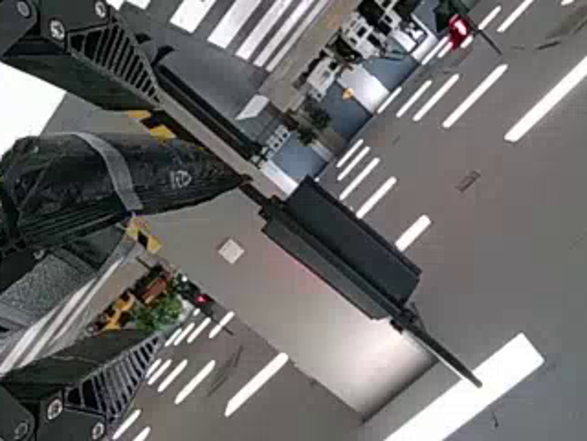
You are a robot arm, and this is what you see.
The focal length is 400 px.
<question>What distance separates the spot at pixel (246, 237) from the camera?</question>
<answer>2.44m</answer>
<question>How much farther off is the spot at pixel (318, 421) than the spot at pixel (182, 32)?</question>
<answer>0.69m</answer>
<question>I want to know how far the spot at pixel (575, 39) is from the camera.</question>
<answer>4.33m</answer>
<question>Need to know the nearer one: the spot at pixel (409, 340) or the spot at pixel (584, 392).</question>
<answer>The spot at pixel (584, 392)</answer>
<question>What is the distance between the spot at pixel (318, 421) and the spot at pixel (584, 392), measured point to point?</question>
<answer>2.08m</answer>
